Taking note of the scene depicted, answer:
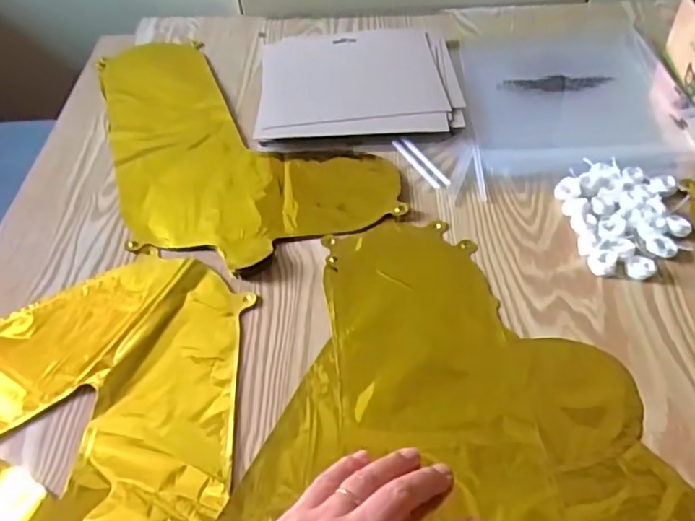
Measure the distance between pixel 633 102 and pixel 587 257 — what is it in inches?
9.82

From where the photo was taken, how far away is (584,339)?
1.377ft

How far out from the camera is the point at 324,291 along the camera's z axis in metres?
0.463

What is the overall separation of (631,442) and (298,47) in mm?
554

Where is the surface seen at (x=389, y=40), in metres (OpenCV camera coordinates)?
(0.051, -0.264, 0.698)

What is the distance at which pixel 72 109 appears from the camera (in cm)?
67.2

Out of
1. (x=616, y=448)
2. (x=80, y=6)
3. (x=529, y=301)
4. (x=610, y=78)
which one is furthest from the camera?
(x=80, y=6)

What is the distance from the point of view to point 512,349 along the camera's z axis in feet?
1.352

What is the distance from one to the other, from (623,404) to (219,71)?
22.54 inches

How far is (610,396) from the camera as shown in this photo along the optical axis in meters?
0.382

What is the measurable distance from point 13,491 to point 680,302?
47.9 centimetres

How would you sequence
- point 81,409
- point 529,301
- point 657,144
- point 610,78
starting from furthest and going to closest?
point 610,78, point 657,144, point 529,301, point 81,409

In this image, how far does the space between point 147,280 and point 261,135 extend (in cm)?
20.5

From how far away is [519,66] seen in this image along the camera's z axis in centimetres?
67.1

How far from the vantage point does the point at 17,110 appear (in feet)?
3.478

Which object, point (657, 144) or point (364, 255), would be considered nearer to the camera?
point (364, 255)

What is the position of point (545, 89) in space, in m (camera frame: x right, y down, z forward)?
(0.217, -0.188, 0.639)

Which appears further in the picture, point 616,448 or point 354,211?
point 354,211

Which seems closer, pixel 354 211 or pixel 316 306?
pixel 316 306

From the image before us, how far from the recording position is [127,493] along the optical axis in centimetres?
35.8

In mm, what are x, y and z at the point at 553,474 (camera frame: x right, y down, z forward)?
(124, 129, 351)

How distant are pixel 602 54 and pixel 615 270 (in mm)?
337

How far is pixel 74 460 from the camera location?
37.7 cm
